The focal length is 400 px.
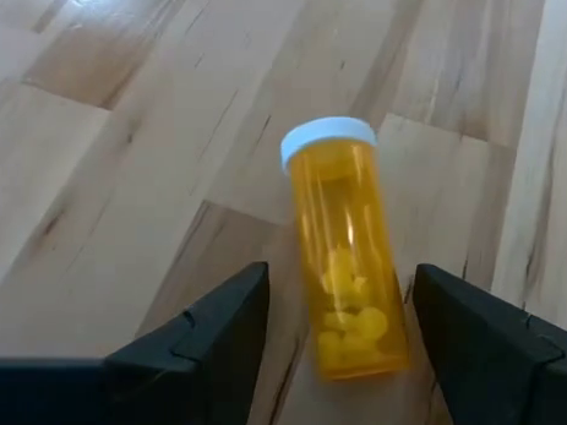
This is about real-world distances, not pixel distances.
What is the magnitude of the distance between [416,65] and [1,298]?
0.487 ft

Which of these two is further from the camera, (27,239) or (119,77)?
(119,77)

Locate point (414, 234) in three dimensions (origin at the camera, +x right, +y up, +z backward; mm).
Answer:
(38, -6, -113)

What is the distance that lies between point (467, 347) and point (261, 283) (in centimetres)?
4.6

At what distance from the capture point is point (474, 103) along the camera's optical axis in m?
0.129

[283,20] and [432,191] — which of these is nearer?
[432,191]

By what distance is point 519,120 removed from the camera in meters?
0.125

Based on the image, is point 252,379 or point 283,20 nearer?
point 252,379

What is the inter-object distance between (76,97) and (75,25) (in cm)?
3.5

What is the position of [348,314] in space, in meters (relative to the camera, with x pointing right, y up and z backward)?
(0.016, -0.025, -0.095)

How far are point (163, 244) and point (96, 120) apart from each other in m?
0.052

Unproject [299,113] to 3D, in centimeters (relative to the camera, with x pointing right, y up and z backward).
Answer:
(0.6, 3.3, -13.2)

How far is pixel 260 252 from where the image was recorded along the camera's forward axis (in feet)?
0.378

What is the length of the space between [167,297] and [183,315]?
0.136ft

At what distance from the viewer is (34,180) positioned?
130mm

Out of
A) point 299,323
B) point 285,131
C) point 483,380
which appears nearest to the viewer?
point 483,380

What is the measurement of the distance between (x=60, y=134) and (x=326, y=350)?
111 mm

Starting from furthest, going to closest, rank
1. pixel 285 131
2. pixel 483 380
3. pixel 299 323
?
pixel 285 131 > pixel 299 323 > pixel 483 380

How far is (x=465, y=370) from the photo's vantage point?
0.077m

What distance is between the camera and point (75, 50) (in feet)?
0.493

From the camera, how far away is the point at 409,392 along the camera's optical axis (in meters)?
0.098

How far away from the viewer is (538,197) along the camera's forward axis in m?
0.114

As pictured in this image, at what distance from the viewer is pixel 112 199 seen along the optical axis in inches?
4.95
